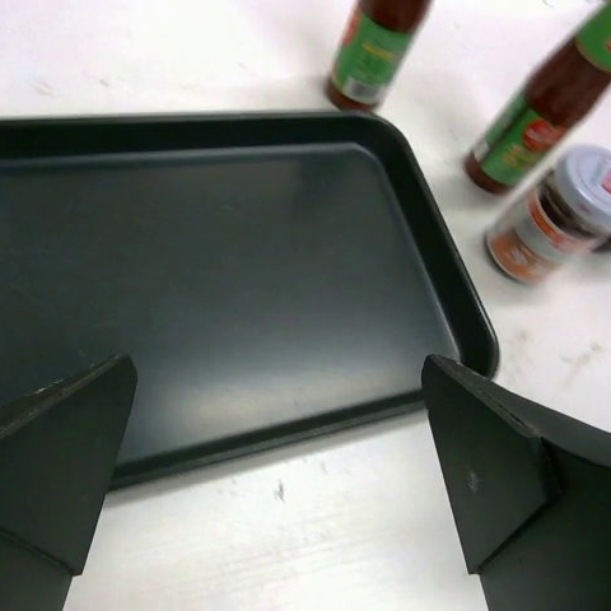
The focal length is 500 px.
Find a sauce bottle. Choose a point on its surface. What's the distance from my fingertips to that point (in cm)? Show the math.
Where the fingertips would meet: pixel (276, 368), depth ≈ 14.9 cm
Sauce bottle: pixel (382, 26), depth ≈ 36.0 cm
Ahead = object depth - fingertip depth = 36.0 - 14.9 = 21.1 cm
Right of the fingertips ≈ 7.1 cm
Down from the fingertips ≈ -22.6 cm
Distance = sqrt(ahead^2 + right^2 + down^2) = sqrt(21.1^2 + 7.1^2 + (-22.6)^2) = 31.7 cm
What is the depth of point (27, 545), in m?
0.09
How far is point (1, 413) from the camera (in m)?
0.10
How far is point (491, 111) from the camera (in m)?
0.48
